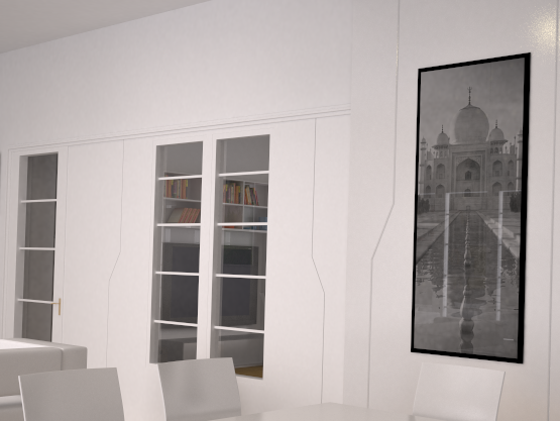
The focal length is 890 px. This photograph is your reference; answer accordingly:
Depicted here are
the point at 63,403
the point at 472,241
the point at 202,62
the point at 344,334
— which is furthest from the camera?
the point at 202,62

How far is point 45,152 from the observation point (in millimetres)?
8895

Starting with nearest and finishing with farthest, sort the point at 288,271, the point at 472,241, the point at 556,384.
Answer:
1. the point at 556,384
2. the point at 472,241
3. the point at 288,271

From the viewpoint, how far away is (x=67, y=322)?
334 inches

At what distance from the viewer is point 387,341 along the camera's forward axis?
18.6 ft

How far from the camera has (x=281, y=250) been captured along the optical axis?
660cm

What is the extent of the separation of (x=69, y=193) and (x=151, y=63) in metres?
1.61

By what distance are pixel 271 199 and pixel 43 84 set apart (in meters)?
3.41

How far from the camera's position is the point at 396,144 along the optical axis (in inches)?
225

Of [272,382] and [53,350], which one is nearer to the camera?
[53,350]

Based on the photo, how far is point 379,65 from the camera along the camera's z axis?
19.2 ft

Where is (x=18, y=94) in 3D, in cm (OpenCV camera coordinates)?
(-263, -117, 932)

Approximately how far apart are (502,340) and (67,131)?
5.11m

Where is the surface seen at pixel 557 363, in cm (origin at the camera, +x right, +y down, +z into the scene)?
(154, 85, 483)

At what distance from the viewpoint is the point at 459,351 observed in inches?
207

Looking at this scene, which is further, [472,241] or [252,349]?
[252,349]

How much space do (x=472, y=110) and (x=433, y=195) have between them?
1.86ft

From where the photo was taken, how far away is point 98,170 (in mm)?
8276

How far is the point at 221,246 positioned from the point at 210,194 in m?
0.43

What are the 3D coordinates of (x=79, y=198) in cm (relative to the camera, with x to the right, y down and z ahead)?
(-185, -11, 846)

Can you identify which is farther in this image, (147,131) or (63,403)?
(147,131)

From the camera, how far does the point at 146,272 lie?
303 inches

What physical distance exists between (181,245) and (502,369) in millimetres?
3254
